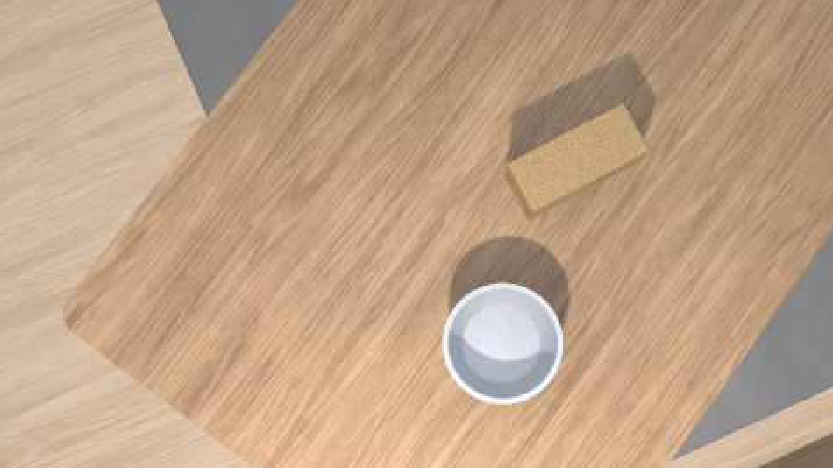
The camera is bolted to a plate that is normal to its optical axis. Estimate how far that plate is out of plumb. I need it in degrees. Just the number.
81
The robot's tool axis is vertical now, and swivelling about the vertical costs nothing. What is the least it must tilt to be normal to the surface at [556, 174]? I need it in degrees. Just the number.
0
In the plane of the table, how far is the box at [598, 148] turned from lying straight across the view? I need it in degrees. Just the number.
28
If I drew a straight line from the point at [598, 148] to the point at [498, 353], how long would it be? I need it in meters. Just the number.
0.16
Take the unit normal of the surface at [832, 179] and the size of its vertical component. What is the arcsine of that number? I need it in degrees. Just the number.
90
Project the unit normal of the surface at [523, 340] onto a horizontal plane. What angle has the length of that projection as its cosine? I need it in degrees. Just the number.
90
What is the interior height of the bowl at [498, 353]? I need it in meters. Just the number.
0.03
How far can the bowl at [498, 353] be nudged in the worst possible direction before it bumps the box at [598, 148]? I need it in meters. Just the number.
0.05
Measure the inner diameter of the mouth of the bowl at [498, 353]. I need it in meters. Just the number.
0.08
